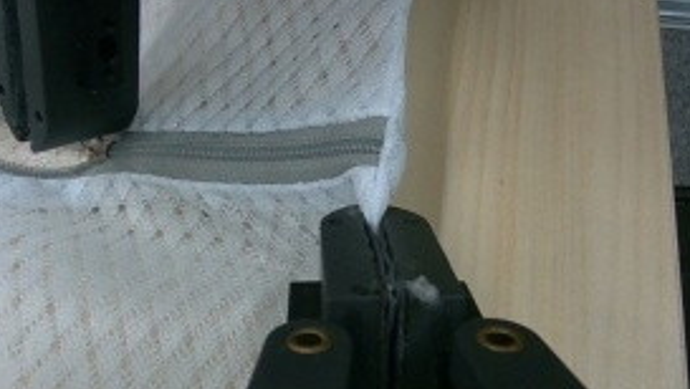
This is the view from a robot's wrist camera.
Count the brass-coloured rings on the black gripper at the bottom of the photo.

There are two brass-coloured rings.

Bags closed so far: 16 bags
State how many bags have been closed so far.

16 bags

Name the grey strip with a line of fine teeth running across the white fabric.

A zip

i need the depth for the grey zip at [233, 147]
(Unit: inches) Number only.

5.3

What depth does the camera see the surface at [296, 18] at? (Unit: inches) Number only.

5.8

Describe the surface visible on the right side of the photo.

It is a pale wooden surface with visible grain.

